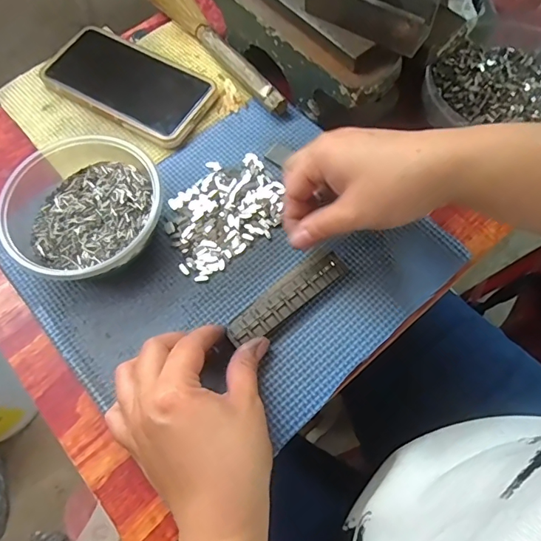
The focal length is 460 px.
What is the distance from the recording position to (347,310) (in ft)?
1.096

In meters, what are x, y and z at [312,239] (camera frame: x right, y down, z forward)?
(0.028, -0.021, 0.312)

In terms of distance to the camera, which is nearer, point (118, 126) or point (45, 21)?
point (118, 126)

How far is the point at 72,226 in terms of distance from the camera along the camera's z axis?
0.344m

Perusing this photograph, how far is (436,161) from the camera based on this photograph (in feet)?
0.833

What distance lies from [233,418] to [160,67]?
324 millimetres

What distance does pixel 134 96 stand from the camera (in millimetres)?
409

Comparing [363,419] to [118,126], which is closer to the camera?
[118,126]

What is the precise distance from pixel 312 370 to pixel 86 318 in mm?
170

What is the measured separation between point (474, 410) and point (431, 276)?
18.3cm

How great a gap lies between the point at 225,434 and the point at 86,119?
0.314 meters

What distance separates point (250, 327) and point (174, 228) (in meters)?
0.105

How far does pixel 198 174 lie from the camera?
386mm

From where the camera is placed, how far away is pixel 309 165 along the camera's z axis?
0.965ft

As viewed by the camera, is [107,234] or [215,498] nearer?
[215,498]

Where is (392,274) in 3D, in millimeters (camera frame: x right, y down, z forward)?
(91, 3, 344)

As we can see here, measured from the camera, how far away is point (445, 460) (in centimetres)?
35.4

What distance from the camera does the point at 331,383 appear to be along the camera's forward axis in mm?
320

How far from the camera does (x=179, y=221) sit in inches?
14.30

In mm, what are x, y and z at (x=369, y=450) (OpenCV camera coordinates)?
(111, 202, 516)

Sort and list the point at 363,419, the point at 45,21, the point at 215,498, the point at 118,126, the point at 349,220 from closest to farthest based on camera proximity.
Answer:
the point at 215,498 → the point at 349,220 → the point at 118,126 → the point at 363,419 → the point at 45,21

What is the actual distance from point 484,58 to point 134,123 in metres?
0.311

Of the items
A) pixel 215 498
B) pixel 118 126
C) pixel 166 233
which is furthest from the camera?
pixel 118 126
